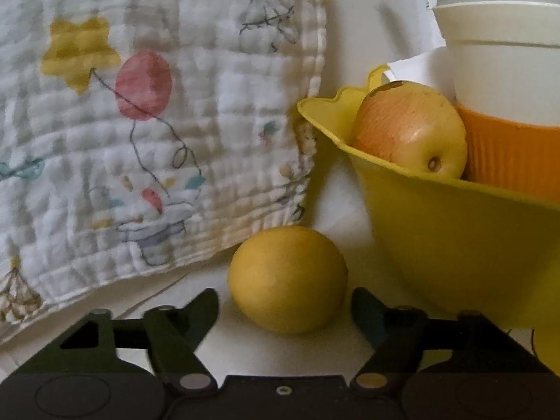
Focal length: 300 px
The yellow round fruit near 288,274 measures 6 cm across.
In the comparison between the yellow bowl and the yellow round fruit near 288,274, the closer to the camera is the yellow bowl.
